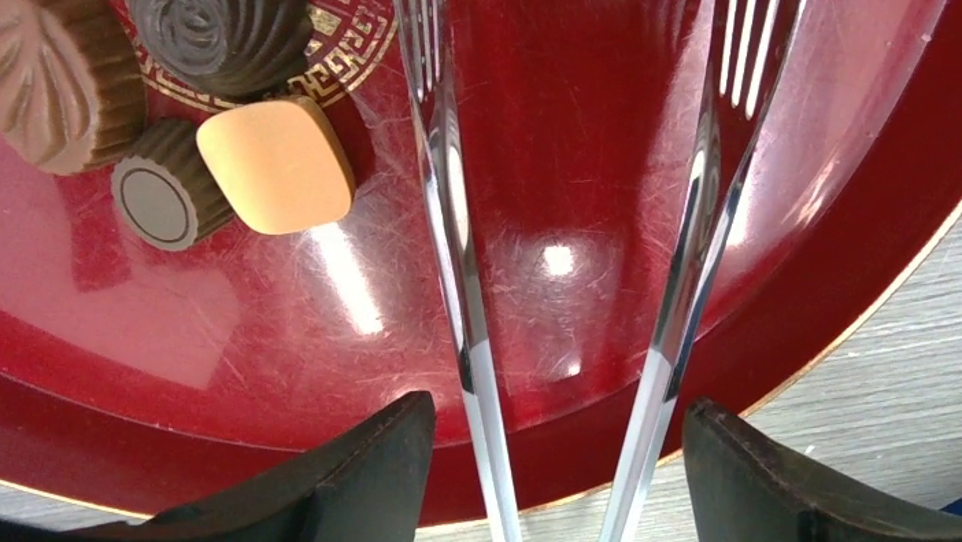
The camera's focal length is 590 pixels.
Seen from the wrist camera, the chocolate seen at column 228, row 43 is offset from the fingertips by 5.5 cm left.
The forward offset of the red tray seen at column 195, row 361 from the gripper's fingertips along the approach axis is 1.9 cm.
To bring the tool in line with the red tray, nudge it left.
The range from the camera to the chocolate seen at column 228, row 43 is 10.1 cm.
